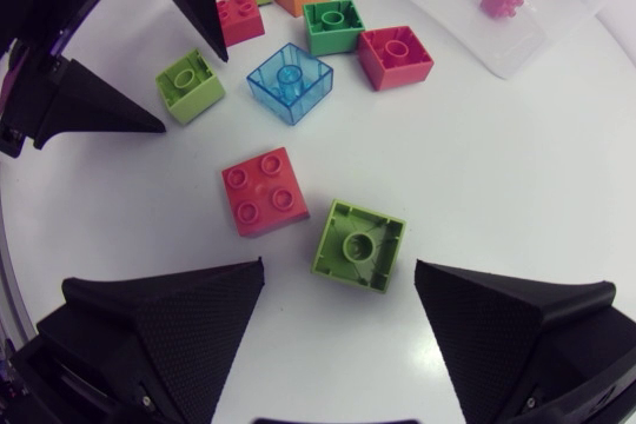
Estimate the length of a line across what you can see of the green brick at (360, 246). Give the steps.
True size: about 3.1 cm
Opposite edges: (323, 235), (395, 257)
Apparent size = sqrt((395 - 323)^2 + (257 - 235)^2) = 75 px
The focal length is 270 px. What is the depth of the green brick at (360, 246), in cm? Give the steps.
Distance = focal length * true size / apparent size = 270 * 3.1 / 75 = 11.2 cm
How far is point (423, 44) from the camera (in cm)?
15.7
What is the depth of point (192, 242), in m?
0.12
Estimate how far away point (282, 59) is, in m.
0.12
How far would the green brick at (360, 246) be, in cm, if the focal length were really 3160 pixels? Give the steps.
Distance = focal length * true size / apparent size = 3160 * 3.1 / 75 = 130.6 cm
